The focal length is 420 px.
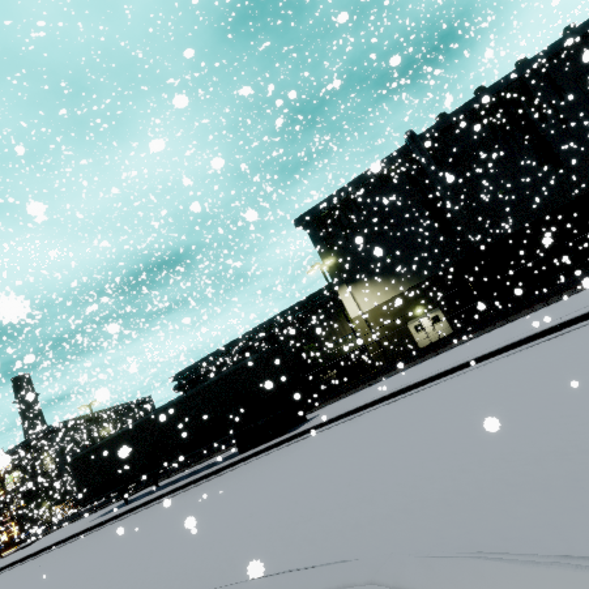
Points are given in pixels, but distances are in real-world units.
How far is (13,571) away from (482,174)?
127 ft

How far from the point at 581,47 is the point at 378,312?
989 inches

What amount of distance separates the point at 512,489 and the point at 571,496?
67 centimetres

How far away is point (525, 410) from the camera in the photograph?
6.22m

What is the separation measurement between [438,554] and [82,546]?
1810 centimetres

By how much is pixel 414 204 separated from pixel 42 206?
34.5m

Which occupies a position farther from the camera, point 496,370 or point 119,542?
point 119,542

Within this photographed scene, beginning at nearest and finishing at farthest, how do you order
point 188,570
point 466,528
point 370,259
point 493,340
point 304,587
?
point 304,587 < point 466,528 < point 188,570 < point 493,340 < point 370,259

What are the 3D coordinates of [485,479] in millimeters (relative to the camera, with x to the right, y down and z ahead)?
(2007, 1942, 4510)

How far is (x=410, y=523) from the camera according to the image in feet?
14.5

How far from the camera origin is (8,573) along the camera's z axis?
20544mm

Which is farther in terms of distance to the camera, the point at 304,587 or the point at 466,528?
the point at 466,528

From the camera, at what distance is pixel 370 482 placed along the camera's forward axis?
21.2 feet

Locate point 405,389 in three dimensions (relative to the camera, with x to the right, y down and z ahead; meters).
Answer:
(3.72, 3.16, 14.18)

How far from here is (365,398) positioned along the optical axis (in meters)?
16.7

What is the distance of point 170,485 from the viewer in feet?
72.3

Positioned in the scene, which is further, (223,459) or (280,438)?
(223,459)

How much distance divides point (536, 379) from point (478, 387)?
1.92 m

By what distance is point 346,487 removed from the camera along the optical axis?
6.81 m

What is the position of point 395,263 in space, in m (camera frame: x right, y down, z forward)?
(8.74, -2.78, 36.29)

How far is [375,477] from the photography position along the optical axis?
21.7 feet

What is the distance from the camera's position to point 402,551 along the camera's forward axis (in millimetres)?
3910

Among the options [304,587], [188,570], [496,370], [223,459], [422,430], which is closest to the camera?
[304,587]
